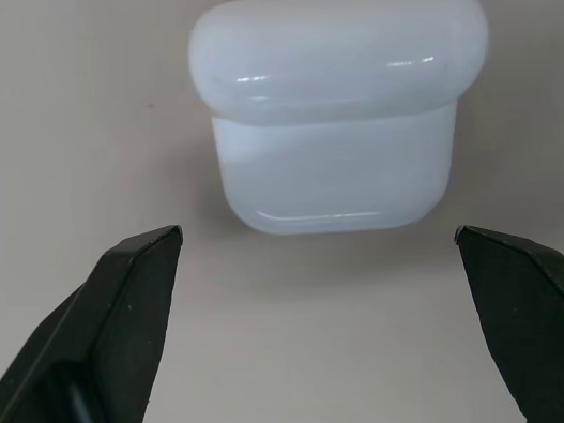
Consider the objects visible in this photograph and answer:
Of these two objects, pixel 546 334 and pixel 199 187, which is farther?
pixel 199 187

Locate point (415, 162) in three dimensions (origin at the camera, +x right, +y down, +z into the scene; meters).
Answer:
(0.026, -0.010, 0.083)

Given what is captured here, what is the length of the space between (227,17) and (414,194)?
4.9 cm

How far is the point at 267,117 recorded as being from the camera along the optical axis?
7.9cm

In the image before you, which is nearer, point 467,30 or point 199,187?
point 467,30

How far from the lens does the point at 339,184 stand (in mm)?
84

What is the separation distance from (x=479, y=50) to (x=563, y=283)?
4.2cm

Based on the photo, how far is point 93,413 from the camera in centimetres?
6.0

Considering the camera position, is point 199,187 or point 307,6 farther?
point 199,187

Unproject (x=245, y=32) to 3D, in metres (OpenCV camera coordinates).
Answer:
(-0.006, -0.031, 0.074)

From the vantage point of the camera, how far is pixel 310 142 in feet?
0.26

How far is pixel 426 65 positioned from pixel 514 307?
48 mm

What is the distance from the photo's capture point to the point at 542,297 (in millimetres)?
71

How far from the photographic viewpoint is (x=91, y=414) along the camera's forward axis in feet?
0.20

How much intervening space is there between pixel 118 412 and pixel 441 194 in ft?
0.24

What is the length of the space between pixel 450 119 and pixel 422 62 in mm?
14

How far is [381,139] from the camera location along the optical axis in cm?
8.1

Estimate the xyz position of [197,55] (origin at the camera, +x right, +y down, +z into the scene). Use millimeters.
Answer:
(-15, -28, 76)

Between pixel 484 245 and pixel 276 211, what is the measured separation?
1.81 inches

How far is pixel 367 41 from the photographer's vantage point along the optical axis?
7.5 cm

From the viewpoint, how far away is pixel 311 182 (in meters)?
0.08
